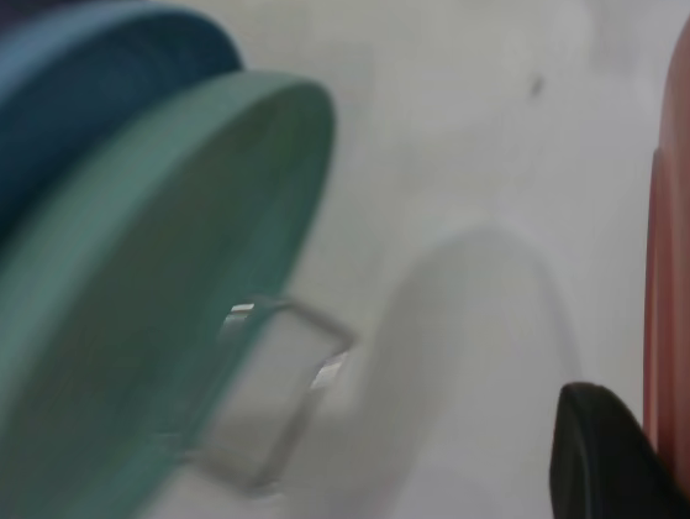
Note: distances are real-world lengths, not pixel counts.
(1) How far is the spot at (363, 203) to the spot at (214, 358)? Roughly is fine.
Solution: Around 105 mm
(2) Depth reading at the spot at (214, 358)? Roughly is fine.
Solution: Around 334 mm
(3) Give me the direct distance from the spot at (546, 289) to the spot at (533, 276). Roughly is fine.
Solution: Around 9 mm
